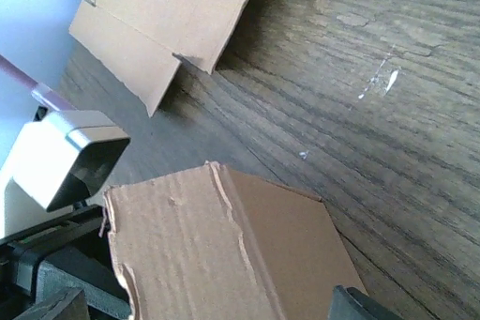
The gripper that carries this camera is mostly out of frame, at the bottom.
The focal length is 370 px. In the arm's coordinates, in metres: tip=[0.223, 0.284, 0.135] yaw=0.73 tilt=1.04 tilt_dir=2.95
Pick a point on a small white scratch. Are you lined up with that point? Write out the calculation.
Small white scratch: pixel (395, 73)
Spot straight below the gripper: (290, 306)
Gap right in the picture ~ 0.021 m
Gap up in the picture ~ 0.118 m
Picture right, in the arm's axes = (cos(yaw), sin(yaw)) = (cos(0.73), sin(0.73)) = (0.745, 0.667)
Picture up, in the arm's axes = (-sin(yaw), cos(yaw)) = (-0.667, 0.745)
Move = gap right * picture right + gap up * picture up = 0.021 * (0.745, 0.667) + 0.118 * (-0.667, 0.745) = (-0.063, 0.102) m
Goal = tip + move = (0.223, 0.284) + (-0.063, 0.102) = (0.160, 0.386) m
Distance to move = sqrt((-0.063)**2 + 0.102**2) = 0.120 m
Lined up (within 0.02 m)? 0.120 >= 0.02, so no
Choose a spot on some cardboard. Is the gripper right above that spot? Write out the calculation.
Cardboard: pixel (230, 260)
Spot straight below the gripper: (290, 306)
Gap right in the picture ~ -0.017 m
Gap up in the picture ~ 0.015 m
Picture right, in the arm's axes = (cos(yaw), sin(yaw)) = (cos(0.73), sin(0.73)) = (0.745, 0.667)
Picture up, in the arm's axes = (-sin(yaw), cos(yaw)) = (-0.667, 0.745)
Move = gap right * picture right + gap up * picture up = -0.017 * (0.745, 0.667) + 0.015 * (-0.667, 0.745) = (-0.023, 0.000) m
Goal = tip + move = (0.223, 0.284) + (-0.023, 0.000) = (0.200, 0.284) m
Distance to move = sqrt((-0.023)**2 + 0.000**2) = 0.023 m
Lined up (within 0.02 m)? 0.023 >= 0.02, so no
